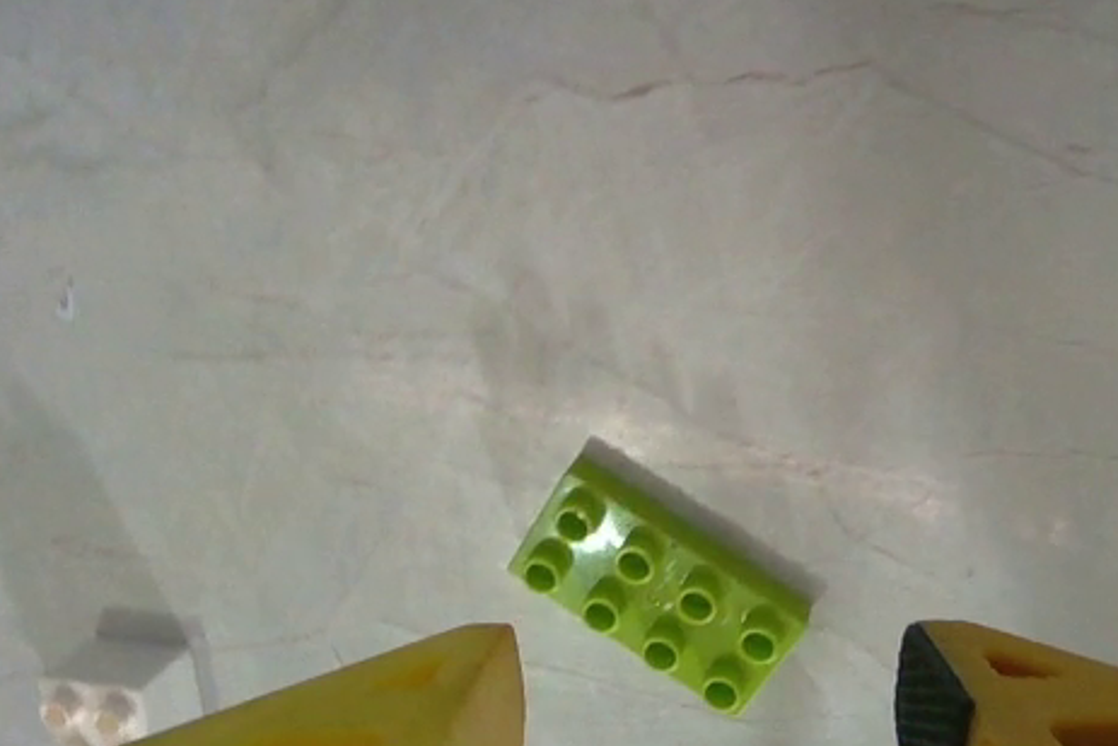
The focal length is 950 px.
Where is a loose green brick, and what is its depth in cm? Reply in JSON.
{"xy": [660, 609], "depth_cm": 21.3}
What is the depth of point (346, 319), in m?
0.221
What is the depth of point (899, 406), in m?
0.199
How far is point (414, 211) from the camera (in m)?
0.210
